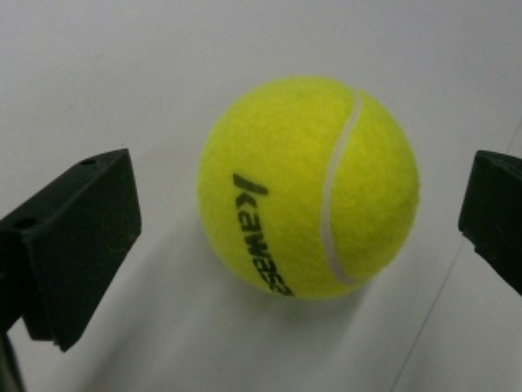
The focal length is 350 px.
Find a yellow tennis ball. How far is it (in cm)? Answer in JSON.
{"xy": [309, 178], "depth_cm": 8.0}
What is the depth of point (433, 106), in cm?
18.5
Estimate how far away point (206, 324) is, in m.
0.118
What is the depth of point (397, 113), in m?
0.178
